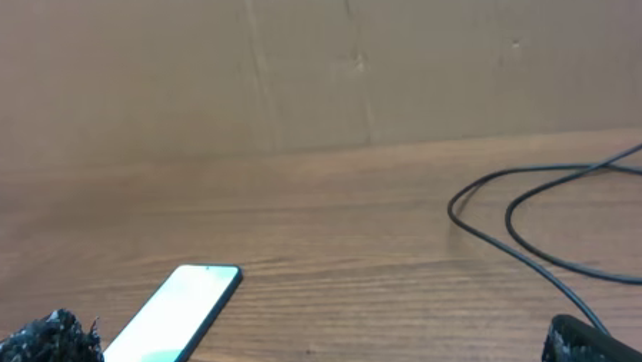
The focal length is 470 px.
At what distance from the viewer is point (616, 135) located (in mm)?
531

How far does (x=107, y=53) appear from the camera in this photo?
72.0cm

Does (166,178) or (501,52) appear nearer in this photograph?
(501,52)

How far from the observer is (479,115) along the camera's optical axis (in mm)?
591

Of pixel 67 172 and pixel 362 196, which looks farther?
pixel 67 172

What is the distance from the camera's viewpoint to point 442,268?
1.276 feet

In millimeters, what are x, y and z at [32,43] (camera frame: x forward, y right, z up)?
(757, -480, 228)

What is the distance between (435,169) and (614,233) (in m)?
0.206

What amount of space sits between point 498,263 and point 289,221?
0.224 metres

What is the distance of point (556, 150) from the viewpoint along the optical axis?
20.69 inches

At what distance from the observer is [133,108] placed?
752mm

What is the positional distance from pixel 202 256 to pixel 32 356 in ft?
1.374

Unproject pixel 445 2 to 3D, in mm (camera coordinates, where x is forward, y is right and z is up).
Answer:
(542, 147, 212)

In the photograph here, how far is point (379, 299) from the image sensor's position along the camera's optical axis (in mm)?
372

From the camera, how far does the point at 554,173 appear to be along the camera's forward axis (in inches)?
18.98

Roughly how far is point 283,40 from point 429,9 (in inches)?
7.74

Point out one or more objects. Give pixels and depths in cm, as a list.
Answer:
- brown cardboard wall (296, 26): 61.1 cm

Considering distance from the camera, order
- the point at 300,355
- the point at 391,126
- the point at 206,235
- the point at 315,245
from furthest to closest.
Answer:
the point at 391,126 > the point at 206,235 > the point at 315,245 > the point at 300,355
